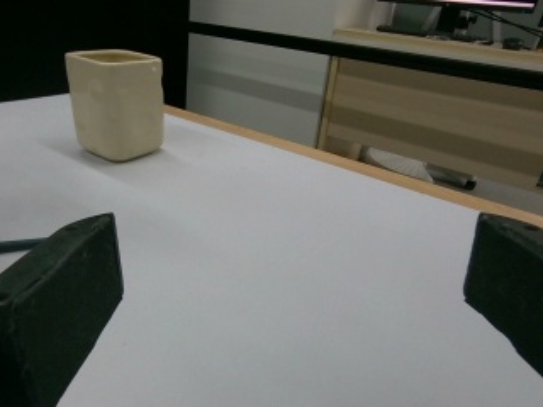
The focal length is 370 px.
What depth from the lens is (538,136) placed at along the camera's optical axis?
1.205m

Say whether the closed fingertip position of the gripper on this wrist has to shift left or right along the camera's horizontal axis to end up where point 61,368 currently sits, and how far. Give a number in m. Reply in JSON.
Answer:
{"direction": "left", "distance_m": 0.043}

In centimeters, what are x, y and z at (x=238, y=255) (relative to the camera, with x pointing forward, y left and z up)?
(28.2, 2.5, -4.0)

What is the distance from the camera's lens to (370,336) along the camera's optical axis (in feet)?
0.736

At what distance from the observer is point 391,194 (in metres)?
0.413

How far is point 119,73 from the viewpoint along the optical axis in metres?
0.362

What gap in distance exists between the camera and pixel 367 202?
389 mm

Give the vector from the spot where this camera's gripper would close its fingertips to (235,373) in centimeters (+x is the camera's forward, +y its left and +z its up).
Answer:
(7.8, 2.4, -8.2)

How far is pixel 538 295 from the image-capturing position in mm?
74

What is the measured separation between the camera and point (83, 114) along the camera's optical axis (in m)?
0.392

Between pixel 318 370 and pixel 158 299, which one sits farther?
pixel 158 299

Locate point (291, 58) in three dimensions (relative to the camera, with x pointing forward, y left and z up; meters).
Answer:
(1.537, -0.081, 0.605)

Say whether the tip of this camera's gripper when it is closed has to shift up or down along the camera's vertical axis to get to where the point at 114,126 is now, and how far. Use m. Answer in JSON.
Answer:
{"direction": "up", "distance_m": 0.088}

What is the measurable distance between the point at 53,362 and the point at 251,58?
1708 mm

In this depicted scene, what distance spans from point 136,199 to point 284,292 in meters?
0.174

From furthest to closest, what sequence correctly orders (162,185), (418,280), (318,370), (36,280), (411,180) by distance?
1. (411,180)
2. (162,185)
3. (418,280)
4. (318,370)
5. (36,280)

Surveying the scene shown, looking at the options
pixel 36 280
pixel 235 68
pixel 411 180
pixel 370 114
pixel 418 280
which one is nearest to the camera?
pixel 36 280

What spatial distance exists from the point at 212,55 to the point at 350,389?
176.8 cm

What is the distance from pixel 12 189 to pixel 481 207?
0.506 m

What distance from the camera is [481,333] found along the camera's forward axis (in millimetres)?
237

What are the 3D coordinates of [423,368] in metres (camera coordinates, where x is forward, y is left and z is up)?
(0.207, -0.085, -0.092)

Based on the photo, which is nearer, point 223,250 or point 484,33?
point 223,250

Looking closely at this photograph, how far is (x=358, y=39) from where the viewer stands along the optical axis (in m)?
1.358

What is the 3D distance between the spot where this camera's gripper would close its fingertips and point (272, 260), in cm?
17.3

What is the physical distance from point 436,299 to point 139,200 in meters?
0.261

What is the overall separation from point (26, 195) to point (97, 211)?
0.238ft

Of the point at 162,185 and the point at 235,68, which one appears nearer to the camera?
the point at 162,185
